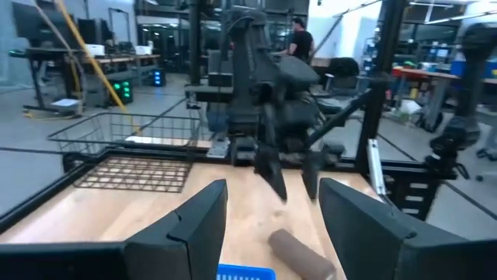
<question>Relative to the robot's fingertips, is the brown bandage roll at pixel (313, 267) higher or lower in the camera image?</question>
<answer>lower</answer>
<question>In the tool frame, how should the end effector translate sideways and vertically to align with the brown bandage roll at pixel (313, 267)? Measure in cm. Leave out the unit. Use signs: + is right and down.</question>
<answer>[7.8, 23.3]</answer>
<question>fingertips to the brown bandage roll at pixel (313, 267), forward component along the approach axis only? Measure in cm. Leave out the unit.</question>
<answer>17.8</answer>
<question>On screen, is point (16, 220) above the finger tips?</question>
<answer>no</answer>
